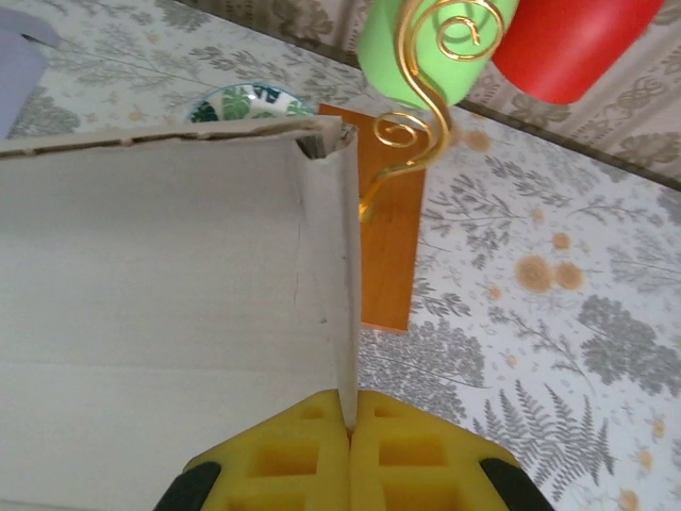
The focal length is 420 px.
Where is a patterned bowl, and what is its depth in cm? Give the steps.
Pixel: (250, 103)
Opposite edges: (196, 104), (299, 98)
Size in pixels = √((299 - 196)² + (104 - 98)²) = 103 px
Actual size ≈ 8.9 cm
Depth = focal length · actual size / size in pixels = 420 · 8.9 / 103 = 36.3 cm
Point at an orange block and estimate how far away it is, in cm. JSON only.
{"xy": [388, 245], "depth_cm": 38.7}
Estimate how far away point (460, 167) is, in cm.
45.1
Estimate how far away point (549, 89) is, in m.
0.28
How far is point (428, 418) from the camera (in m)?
0.08
